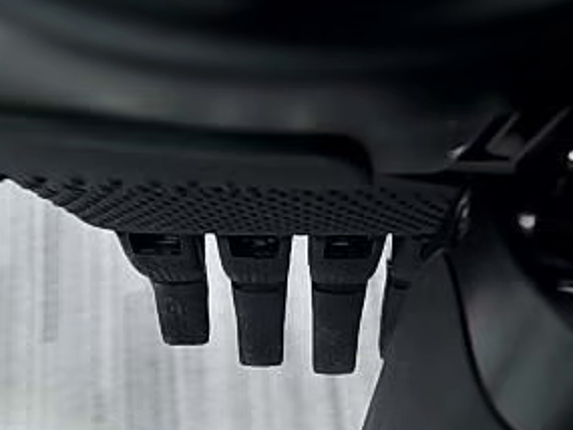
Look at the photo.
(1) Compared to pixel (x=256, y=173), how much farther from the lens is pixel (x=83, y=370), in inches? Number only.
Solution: 22.7
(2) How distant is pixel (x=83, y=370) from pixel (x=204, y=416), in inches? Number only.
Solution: 5.9
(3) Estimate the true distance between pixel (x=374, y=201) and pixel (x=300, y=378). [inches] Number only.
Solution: 20.8
